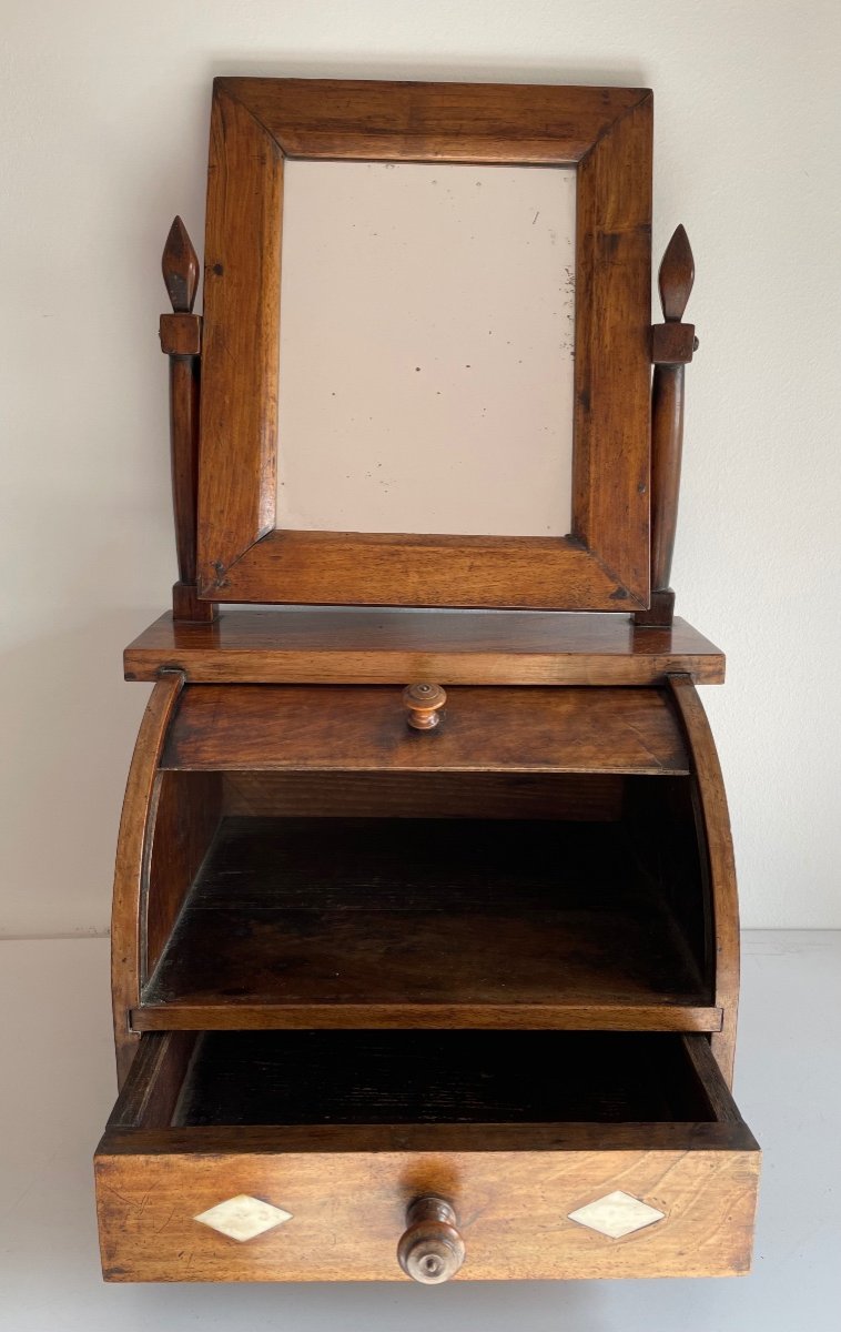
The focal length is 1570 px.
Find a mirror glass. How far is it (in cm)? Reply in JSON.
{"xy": [427, 349], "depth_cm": 81.4}
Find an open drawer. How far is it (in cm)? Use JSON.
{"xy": [415, 1138], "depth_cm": 62.8}
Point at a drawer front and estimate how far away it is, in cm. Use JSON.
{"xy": [384, 1190], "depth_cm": 62.5}
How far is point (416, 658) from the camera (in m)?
0.74
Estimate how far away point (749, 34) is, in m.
0.84
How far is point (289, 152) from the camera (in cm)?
81.0
